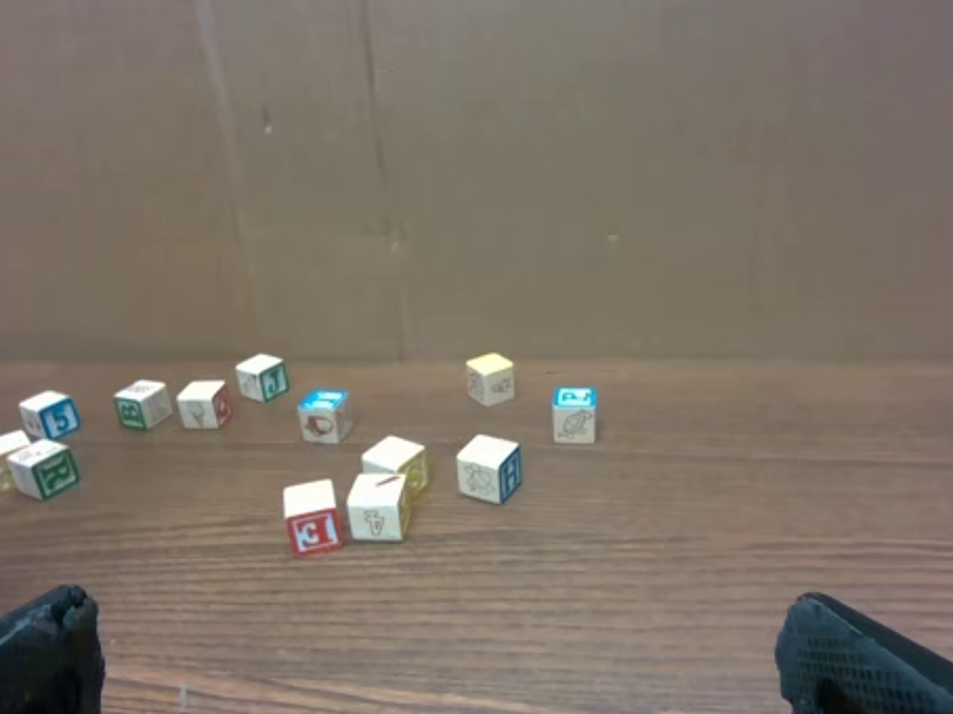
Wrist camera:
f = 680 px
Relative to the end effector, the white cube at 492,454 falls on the right.
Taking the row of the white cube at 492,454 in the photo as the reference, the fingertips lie below it.
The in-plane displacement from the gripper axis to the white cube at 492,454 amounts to 2.1 cm to the right and 15.4 cm down.
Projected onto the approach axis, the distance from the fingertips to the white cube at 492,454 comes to 30.1 cm.
